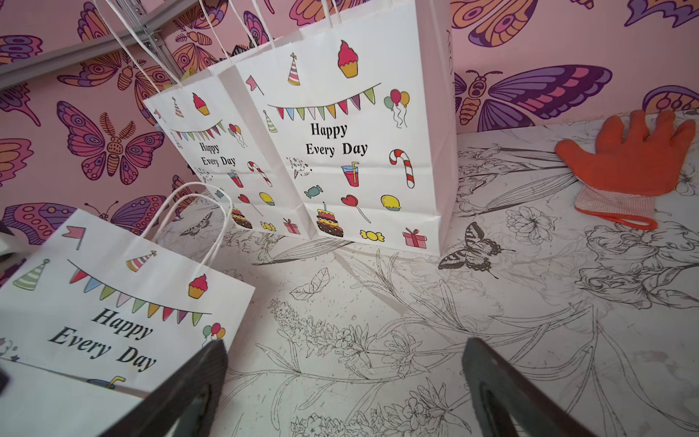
Prompt: In the gripper frame, how far must I translate up or down so I'm aligned with the standing bags at x=340, y=144? Round it. Say it as you would aloud.
Response: Up three centimetres.

Prompt: Question for the scene: gripper goes 7 centimetres ahead in its facing direction — is the paper bag at x=113, y=302 still beyond it?
Response: Yes.

Prompt: Which side of the fingers is the paper bag at x=113, y=302 on, and how far over? Round it. Say it as you would aloud.
Response: Left twenty-three centimetres.

Prompt: Give me the depth of the standing bags at x=340, y=144. Round it. Say it as you would aloud.
Response: Twenty-eight centimetres.

